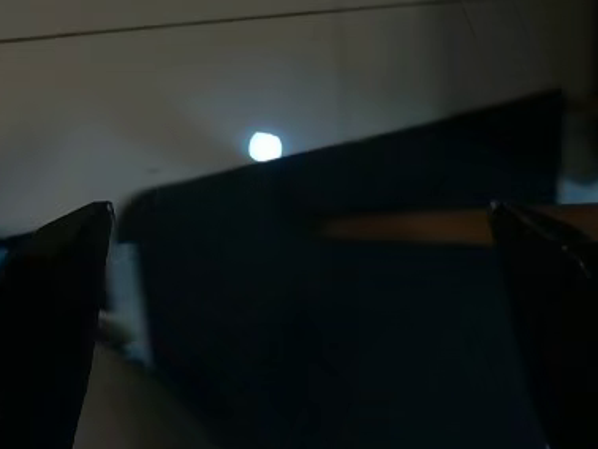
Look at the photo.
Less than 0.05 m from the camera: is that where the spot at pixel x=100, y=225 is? nope
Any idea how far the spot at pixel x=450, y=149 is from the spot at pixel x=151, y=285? 0.583 m
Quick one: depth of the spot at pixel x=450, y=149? 1.073 m
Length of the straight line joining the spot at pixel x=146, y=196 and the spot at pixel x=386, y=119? 0.411 m
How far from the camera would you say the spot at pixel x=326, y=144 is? 0.869 m
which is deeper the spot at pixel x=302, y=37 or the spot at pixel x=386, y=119 the spot at pixel x=386, y=119
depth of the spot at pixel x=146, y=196 0.701 m
